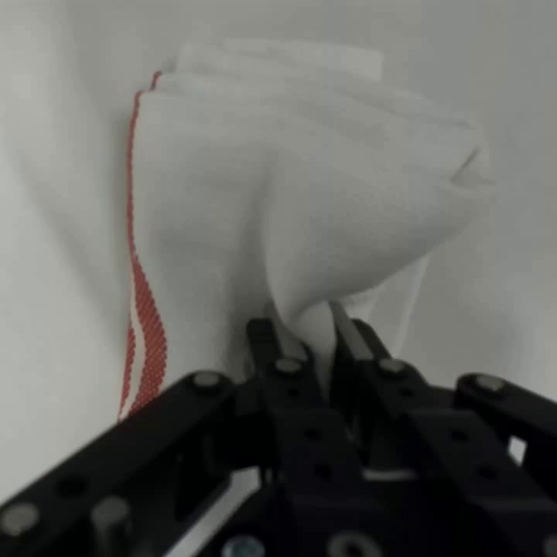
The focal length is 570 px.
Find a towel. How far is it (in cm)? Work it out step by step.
Position in the image: (309, 175)
Edge pixels: (128, 225), (452, 235)
Span in the image = sqrt((452 - 128)**2 + (235 - 225)**2) = 324 px
Real span ~ 9.1 cm
Depth = focal length * real span / span in the image = 570 * 9.1 / 324 = 16.0 cm
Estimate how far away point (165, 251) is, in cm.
17.2
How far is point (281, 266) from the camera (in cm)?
15.4
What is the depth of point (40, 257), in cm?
20.1
